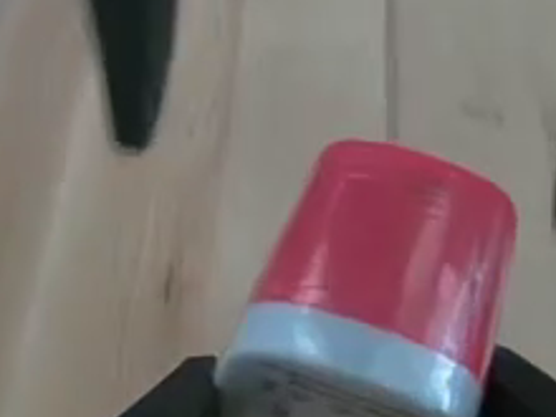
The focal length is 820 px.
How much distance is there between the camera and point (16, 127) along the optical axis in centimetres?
23.2

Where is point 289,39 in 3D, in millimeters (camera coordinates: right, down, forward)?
(3, -51, 249)

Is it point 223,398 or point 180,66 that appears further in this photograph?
point 180,66

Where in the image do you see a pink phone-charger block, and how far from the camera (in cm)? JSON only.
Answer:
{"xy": [382, 271], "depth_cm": 9.0}

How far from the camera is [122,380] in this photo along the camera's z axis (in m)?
0.188

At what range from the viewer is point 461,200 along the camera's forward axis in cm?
9.8

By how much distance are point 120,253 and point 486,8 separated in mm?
135

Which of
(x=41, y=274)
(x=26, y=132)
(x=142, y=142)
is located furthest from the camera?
(x=26, y=132)

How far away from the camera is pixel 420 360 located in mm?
86

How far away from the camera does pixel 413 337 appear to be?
8.6 cm

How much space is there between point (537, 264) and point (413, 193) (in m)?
0.117

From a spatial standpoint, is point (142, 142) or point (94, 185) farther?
point (94, 185)

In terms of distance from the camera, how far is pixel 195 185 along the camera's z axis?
8.62 inches

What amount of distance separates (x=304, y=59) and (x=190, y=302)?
3.37 inches

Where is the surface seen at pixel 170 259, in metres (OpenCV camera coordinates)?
(-0.027, 0.013, 0.206)

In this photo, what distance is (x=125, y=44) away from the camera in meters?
0.113

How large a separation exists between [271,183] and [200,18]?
6.7cm

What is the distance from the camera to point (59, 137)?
9.02 inches
